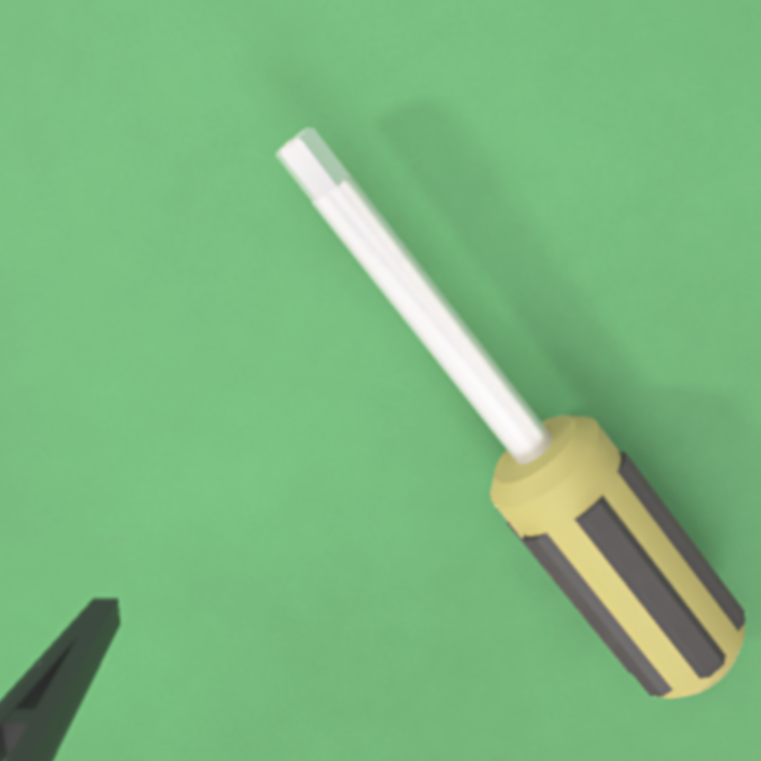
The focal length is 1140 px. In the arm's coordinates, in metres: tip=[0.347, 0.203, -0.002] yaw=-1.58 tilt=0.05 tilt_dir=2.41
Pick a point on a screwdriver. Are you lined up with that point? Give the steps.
Screwdriver: pixel (554, 473)
Spot straight below the gripper: (484, 420)
Gap right in the image ≈ 0.013 m
Gap up in the image ≈ -0.005 m
Image right, in the arm's axes = (cos(yaw), sin(yaw)) = (cos(-1.58), sin(-1.58)) = (-0.009, -1.000)
Image up, in the arm's axes = (-sin(yaw), cos(yaw)) = (1.000, -0.009)
Move = gap right * image right + gap up * image up = 0.013 * (-0.009, -1.000) + (-0.005) * (1.000, -0.009) = (-0.005, -0.013) m
New position = tip + move = (0.347, 0.203) + (-0.005, -0.013) = (0.342, 0.190) m
Length of the move = sqrt((-0.005)^2 + (-0.013)^2) = 0.014 m
Lined up (within 0.02 m)? 0.014 < 0.02, so yes
